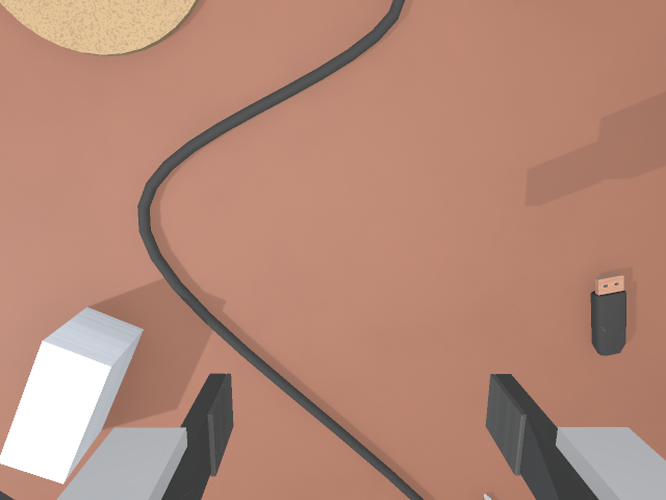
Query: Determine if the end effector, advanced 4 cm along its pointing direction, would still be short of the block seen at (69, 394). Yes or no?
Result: Yes
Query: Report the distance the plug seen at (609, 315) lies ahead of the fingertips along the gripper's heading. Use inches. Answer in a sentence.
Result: In the pointing direction, the distance still to close between the jaws and the plug seen at (609, 315) is 4.1 in.
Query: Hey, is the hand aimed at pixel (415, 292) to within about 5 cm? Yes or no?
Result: Yes
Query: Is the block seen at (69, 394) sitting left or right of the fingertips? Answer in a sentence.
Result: With respect to the fingers, the block seen at (69, 394) is located on the left.
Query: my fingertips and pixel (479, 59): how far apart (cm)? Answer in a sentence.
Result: Measured from the fingertips, pixel (479, 59) is 16.8 cm away.
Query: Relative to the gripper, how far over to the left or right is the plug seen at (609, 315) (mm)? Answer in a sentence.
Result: Seen from the wrist camera, the plug seen at (609, 315) is offset from the fingertips by 143 mm right.
